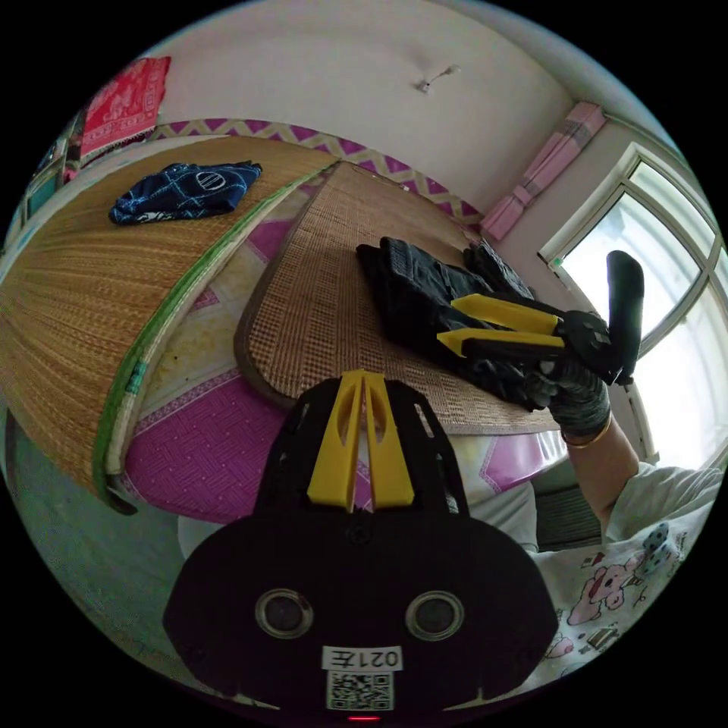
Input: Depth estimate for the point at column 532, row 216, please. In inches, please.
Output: 50.6
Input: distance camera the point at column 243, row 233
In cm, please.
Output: 30.2
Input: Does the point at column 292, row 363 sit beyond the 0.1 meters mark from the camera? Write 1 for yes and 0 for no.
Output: 1
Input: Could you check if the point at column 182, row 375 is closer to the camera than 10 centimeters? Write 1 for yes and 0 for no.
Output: 0
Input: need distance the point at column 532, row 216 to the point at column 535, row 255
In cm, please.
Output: 43.8
